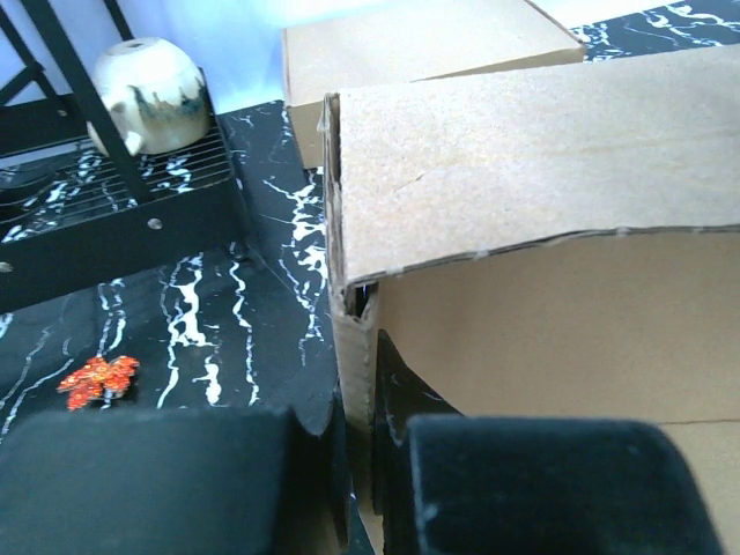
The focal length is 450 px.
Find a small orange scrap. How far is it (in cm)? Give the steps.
Position in the image: (98, 377)
Edge pixels: (58, 390), (137, 369)
Size in pixels = √((137 - 58)² + (390 - 369)²) = 82 px
Real size ≈ 4.9 cm
Distance from the camera = focal length · real size / size in pixels = 450 · 4.9 / 82 = 26.9 cm
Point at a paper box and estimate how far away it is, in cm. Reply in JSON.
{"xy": [532, 174], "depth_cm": 7.1}
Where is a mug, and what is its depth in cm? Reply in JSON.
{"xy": [152, 79], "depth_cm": 40.4}
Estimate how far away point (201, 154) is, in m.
0.462
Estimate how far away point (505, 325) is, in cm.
16.9
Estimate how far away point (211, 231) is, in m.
0.321
